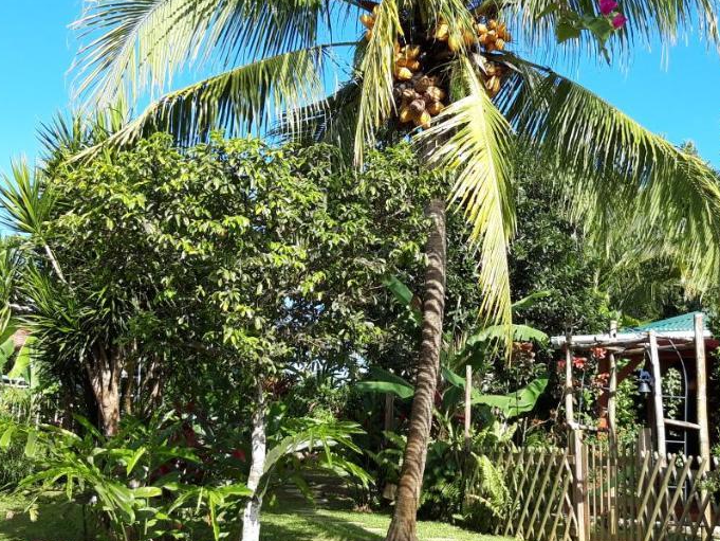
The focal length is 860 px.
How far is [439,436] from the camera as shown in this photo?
439 inches

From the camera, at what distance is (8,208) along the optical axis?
7347 mm

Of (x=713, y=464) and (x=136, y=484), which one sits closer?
(x=136, y=484)

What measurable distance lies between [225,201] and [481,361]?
5.50 metres

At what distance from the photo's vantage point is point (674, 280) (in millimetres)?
15585

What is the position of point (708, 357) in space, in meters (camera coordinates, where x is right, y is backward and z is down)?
(4.92, -11.67, 1.22)

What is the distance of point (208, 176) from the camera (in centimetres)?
616

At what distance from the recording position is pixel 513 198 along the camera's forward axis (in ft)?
25.5

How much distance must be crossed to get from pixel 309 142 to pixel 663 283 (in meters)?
9.25

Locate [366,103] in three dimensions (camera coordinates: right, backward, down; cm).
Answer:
(6, -725, -140)

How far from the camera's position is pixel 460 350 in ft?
35.7

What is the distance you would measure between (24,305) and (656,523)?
6.08 m

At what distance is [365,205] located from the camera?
6831 mm

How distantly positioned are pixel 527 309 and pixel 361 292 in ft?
21.5

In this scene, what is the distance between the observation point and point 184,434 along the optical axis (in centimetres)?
810

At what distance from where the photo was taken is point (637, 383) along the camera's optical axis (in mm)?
12491

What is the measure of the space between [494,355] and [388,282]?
4082 millimetres

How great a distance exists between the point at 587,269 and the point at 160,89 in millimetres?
7378

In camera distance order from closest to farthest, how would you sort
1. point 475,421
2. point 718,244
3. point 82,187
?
point 82,187 < point 718,244 < point 475,421

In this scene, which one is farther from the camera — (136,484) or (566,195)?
(566,195)

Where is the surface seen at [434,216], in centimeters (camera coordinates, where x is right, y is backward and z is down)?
(69, -792, -50)

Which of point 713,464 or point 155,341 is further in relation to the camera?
point 713,464

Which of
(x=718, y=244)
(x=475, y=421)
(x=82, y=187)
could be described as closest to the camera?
(x=82, y=187)
